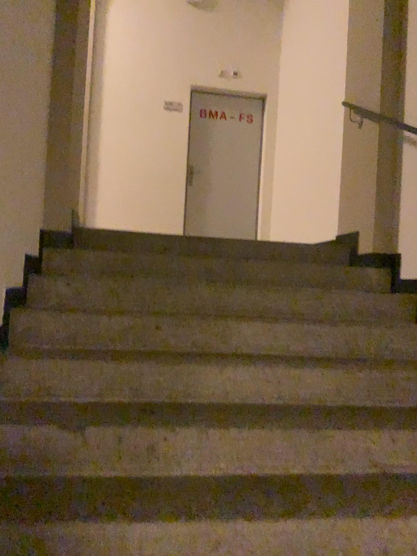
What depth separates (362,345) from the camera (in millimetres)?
2328

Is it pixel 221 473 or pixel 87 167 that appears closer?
pixel 221 473

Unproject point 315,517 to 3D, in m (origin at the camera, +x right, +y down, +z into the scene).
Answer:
(0.31, 0.71, 1.35)

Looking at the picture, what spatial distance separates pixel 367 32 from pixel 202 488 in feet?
10.4

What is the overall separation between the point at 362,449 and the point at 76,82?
8.15ft

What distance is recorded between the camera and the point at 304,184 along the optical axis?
4512mm

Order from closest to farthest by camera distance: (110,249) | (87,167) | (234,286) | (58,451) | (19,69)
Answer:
(58,451) → (19,69) → (234,286) → (110,249) → (87,167)

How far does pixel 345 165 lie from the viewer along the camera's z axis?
3.37 m

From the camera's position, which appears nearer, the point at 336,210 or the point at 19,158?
the point at 19,158

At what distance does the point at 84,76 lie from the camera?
2.91m

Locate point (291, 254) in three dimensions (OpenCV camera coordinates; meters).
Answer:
(0.57, -0.12, 3.15)

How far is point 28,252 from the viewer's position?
216 centimetres

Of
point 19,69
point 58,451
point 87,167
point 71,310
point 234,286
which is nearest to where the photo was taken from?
point 58,451

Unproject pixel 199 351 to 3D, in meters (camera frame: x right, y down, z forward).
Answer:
(-0.04, 0.37, 2.13)

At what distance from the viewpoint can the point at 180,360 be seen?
81.2 inches

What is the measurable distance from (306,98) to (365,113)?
1.46 m

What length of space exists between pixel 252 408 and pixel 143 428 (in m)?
0.44

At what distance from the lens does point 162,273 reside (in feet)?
8.91

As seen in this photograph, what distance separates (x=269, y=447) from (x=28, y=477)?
0.78 m

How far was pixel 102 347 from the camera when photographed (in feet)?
6.66

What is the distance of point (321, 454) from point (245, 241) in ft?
6.23

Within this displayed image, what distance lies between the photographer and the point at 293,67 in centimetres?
484

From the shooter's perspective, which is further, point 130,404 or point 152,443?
point 130,404
